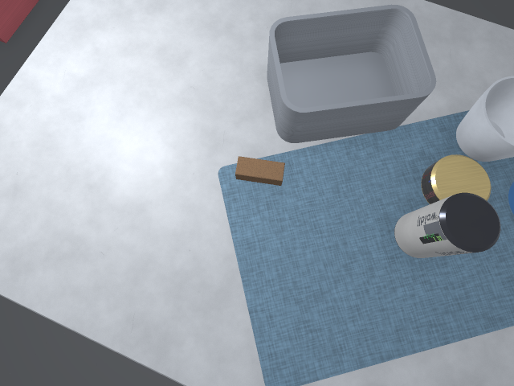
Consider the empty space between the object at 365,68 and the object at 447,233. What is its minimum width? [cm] 14
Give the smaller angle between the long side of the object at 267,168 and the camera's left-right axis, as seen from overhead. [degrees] 9
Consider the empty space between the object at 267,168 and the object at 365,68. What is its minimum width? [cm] 4
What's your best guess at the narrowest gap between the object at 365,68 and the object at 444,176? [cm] 8
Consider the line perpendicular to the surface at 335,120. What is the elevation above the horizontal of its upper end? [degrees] 0
